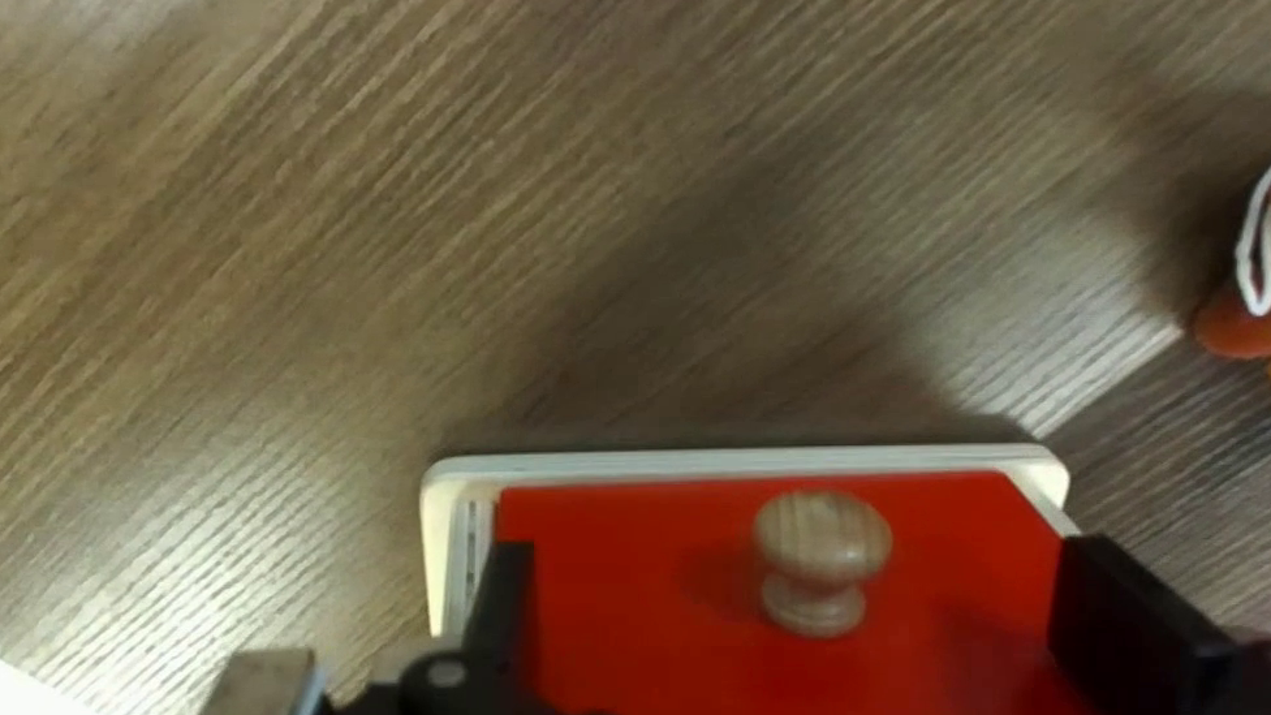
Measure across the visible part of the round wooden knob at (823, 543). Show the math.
Actual span ≈ 2.5 cm
Endpoints: (823, 490), (823, 636)
Apparent span = 636 - 490 = 146 px
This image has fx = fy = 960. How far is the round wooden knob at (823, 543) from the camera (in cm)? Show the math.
Distance = focal length · actual span / apparent span = 960 · 2.5 / 146 = 16.4 cm
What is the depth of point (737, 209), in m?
0.189
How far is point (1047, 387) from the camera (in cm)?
21.5
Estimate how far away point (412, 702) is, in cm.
10.9
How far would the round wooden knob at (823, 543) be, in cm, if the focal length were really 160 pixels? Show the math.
Distance = focal length · actual span / apparent span = 160 · 2.5 / 146 = 2.7 cm
